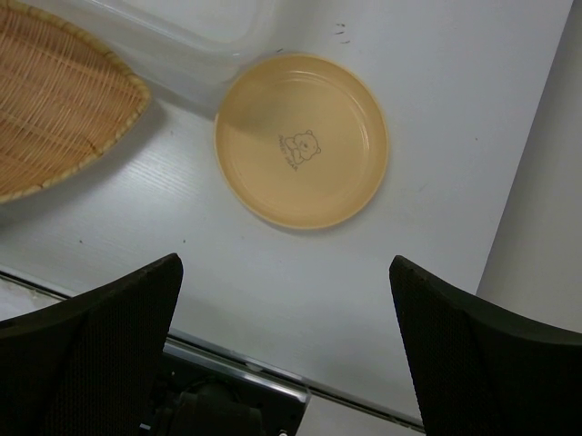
1. Tell me the distance from the viewpoint to the surface at (319, 247).
[A] 41.6 cm [B] 73.8 cm
[A]
2. Do you think the surface at (372, 205) or the surface at (216, 406) is closer to the camera?
[A] the surface at (372, 205) [B] the surface at (216, 406)
[B]
3. Distance of the surface at (212, 54) from the lens?
[A] 40.1 cm [B] 78.6 cm [C] 20.5 cm [D] 10.4 cm
[A]
4. Tell me how far into the scene the surface at (301, 270) sits, measured from the camera.
[A] 21.6 cm [B] 41.1 cm
[B]
5. What distance separates the surface at (297, 45) from the camera?
[A] 9.2 cm [B] 42.1 cm [C] 25.4 cm [D] 15.3 cm
[B]
6. If I'm looking through this camera, how far away is the surface at (511, 370)?
[A] 29.1 cm [B] 6.3 cm [C] 2.9 cm [D] 13.5 cm
[B]
